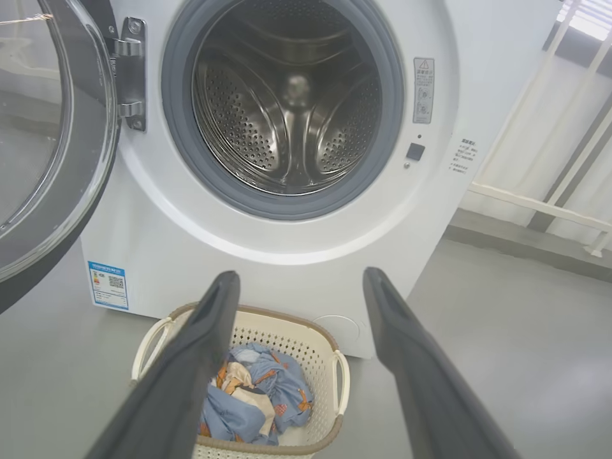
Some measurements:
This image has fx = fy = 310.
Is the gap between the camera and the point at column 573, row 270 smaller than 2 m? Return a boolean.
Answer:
True
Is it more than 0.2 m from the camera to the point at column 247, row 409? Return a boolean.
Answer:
True
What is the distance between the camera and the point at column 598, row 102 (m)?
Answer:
1.068 m
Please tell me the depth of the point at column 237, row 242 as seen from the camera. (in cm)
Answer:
51.8 cm
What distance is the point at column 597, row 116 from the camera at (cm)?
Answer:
109.2 cm
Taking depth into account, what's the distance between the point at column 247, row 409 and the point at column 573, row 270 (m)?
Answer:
1.409 m
